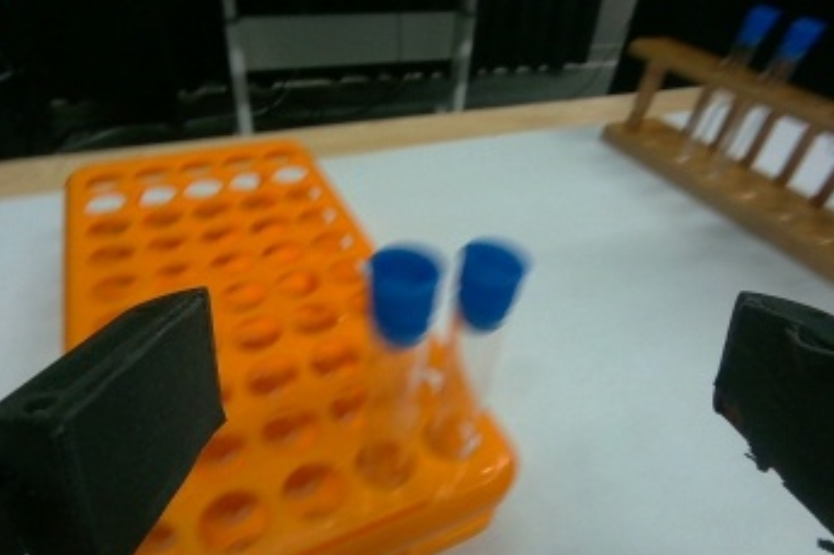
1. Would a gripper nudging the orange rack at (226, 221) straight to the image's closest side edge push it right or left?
Left.
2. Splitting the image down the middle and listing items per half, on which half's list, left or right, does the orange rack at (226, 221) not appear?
Right.
